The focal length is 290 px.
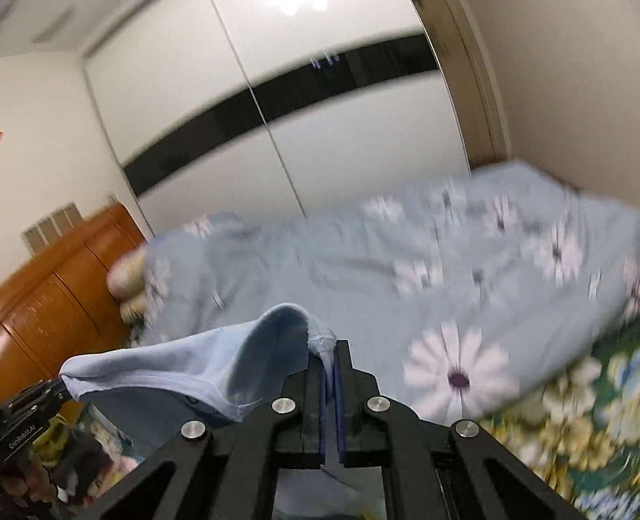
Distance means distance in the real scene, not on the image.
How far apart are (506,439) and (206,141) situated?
182.0 cm

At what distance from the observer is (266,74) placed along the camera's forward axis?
1.311 m

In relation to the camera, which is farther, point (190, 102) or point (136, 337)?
point (190, 102)

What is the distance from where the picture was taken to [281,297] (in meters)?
0.898

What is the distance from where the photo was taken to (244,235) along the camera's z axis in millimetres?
1299

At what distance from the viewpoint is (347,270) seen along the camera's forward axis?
0.904 metres

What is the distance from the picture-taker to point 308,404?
0.265ft

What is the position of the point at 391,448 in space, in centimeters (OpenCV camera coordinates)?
(1.8, 4.7, 5.9)

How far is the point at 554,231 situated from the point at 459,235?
303 mm

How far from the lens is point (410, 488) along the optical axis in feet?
0.146

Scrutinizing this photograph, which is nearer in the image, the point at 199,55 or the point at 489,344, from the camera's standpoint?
the point at 489,344

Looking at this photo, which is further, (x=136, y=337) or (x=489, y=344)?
(x=136, y=337)

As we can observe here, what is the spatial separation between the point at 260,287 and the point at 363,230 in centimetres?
43.6

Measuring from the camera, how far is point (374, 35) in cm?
116.2

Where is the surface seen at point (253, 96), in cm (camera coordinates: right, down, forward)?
(-36.8, -90.7, 137.3)

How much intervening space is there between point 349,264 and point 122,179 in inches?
68.18

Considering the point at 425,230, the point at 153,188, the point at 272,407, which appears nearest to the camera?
the point at 272,407

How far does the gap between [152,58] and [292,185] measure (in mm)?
1275

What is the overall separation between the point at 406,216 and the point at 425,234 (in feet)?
0.552

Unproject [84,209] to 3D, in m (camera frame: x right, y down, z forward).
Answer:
(-1.398, -0.324, 1.265)

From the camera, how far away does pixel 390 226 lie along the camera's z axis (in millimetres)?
1001

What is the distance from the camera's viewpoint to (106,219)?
131.3 cm

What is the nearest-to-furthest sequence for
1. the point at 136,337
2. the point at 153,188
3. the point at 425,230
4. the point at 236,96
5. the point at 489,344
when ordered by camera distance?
the point at 489,344 < the point at 425,230 < the point at 136,337 < the point at 236,96 < the point at 153,188
